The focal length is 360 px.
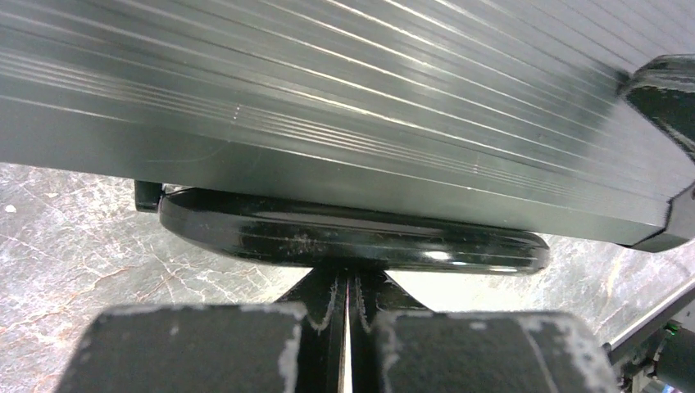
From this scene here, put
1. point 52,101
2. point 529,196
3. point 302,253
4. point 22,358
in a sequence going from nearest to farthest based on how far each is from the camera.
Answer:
point 52,101, point 302,253, point 529,196, point 22,358

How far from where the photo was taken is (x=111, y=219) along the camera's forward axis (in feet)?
0.483

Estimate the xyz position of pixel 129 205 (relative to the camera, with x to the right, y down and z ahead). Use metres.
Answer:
(-0.095, 0.003, 0.149)

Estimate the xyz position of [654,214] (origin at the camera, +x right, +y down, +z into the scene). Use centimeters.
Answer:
(12.4, 0.7, 14.4)

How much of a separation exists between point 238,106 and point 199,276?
4.88 inches

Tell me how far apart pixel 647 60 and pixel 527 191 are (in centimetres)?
7.0

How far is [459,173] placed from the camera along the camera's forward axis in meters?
0.096

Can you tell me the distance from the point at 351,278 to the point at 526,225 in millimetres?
64

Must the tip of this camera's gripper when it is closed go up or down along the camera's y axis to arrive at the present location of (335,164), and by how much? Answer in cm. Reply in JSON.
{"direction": "up", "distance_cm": 2.6}

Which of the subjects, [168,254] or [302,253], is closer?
[302,253]

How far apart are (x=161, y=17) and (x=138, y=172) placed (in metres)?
0.029

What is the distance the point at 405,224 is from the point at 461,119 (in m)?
0.032

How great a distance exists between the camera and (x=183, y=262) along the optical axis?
0.163 metres

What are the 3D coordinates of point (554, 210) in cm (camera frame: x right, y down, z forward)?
(6.8, 0.4, 11.9)

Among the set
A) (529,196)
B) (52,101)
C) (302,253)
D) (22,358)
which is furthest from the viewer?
(22,358)

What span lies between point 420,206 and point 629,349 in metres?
0.407

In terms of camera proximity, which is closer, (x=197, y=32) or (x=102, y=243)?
(x=197, y=32)

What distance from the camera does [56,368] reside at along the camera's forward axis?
0.493ft

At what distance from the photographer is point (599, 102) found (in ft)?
0.386

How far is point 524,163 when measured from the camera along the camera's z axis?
10.7 cm

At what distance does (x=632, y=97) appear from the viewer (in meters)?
0.118

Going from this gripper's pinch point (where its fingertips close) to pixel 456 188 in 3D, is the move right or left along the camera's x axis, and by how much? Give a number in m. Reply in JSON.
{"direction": "right", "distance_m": 0.030}

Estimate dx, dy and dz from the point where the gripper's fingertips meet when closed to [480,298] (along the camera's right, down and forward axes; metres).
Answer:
(0.094, 0.054, 0.107)

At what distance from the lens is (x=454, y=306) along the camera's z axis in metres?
0.246

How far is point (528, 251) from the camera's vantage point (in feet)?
0.377

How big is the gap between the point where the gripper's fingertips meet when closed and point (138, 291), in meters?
0.098

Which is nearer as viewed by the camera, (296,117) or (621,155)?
(296,117)
